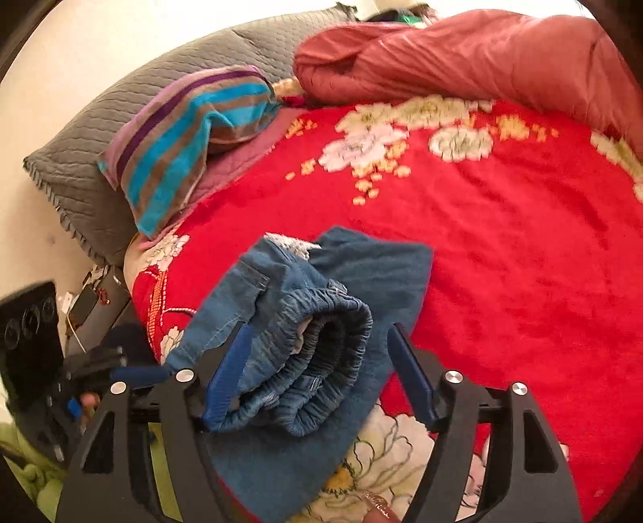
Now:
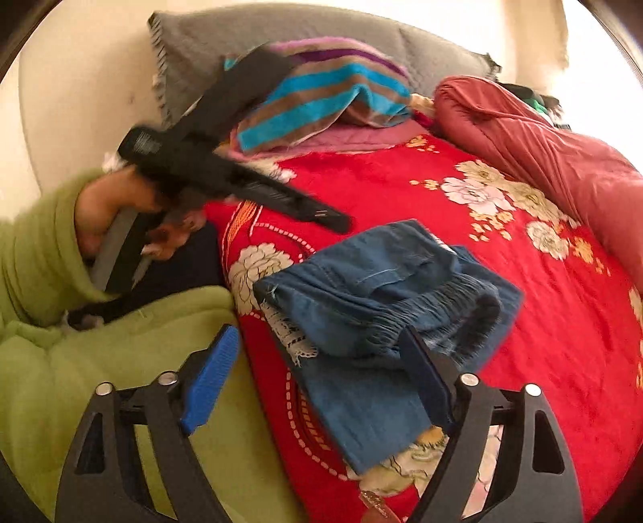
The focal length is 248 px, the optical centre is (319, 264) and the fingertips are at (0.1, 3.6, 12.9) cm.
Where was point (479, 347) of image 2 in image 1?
[359, 364]
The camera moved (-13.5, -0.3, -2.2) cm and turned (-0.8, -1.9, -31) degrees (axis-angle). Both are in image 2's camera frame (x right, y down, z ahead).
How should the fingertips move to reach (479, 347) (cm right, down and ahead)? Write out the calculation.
Same point in image 1: (359, 364)
Lens distortion: too large to triangulate
Depth by eye: about 16.1 cm
Right of the camera: about 12.9 cm
Down from the camera: about 6.7 cm
From the fingertips = (right, down, depth) - fingertips = (12.9, 6.7, 16.1) - (0.1, 3.6, 12.9) = (12.8, 3.1, 3.2) cm
Would the fingertips close on that exact spot? no
